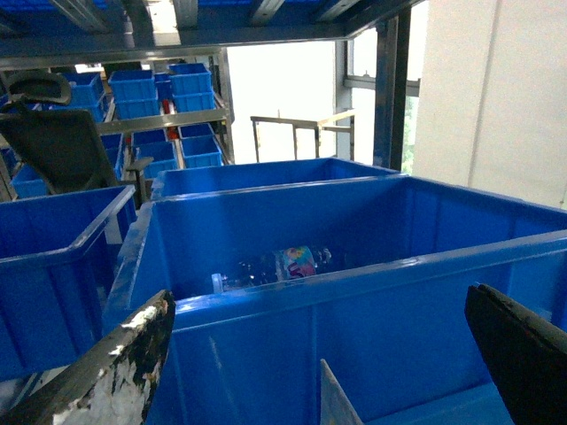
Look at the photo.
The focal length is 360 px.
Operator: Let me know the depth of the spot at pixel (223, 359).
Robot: 25.3 centimeters.
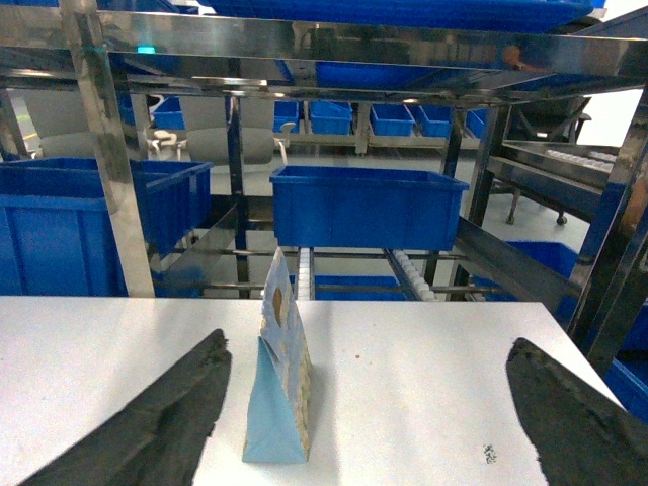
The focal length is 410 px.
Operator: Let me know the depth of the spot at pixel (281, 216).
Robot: 95.6 centimeters.
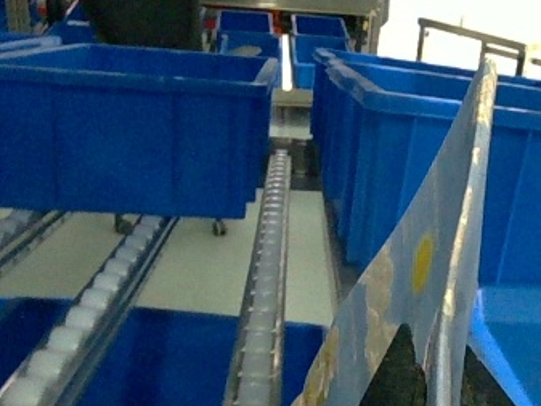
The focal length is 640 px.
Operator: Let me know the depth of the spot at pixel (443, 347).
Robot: 8.3 centimeters.
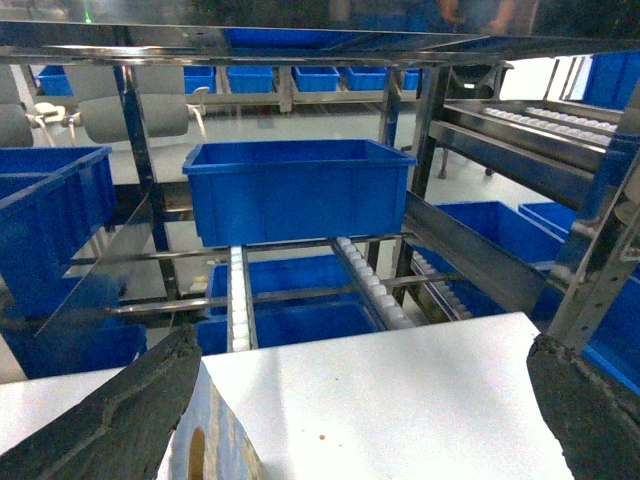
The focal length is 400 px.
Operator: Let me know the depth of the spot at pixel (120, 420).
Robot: 6.9 centimeters.
